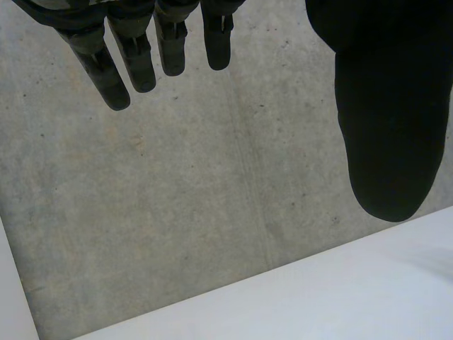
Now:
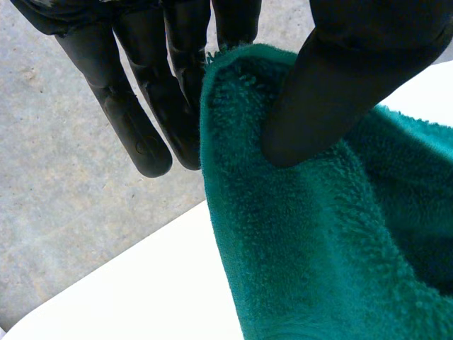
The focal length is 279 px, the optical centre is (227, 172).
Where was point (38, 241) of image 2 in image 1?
[97, 278]
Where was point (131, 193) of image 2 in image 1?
[185, 256]
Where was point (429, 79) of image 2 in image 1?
out of view
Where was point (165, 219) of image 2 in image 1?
[206, 287]
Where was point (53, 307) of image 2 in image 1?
out of view
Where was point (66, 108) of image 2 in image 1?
[156, 172]
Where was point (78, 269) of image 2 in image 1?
[120, 312]
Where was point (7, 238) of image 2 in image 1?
[74, 268]
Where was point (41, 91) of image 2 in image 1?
[142, 155]
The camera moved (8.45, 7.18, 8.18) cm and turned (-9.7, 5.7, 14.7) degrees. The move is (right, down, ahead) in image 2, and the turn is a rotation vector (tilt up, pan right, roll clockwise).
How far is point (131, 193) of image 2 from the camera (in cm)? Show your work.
In image 1: (185, 256)
Lens distortion: small
Corrected for the turn = (185, 256) rotated by (9.7, -5.7, -14.7) degrees = (175, 219)
Disparity in x = 175 - 131 = 44 px
Pixels from centre = 175 - 227 = -52 px
Depth = (focal length * move right - pixels from centre * move ahead) / disparity = (279 * 8.45 - (-52) * 8.18) / 44 = (2357.55 - (-425.36)) / 44 = 2782.91 / 44 = 63.2 cm
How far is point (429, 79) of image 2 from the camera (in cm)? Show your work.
In image 1: out of view, so can't triangulate
Estimated depth ~ 66.7 cm
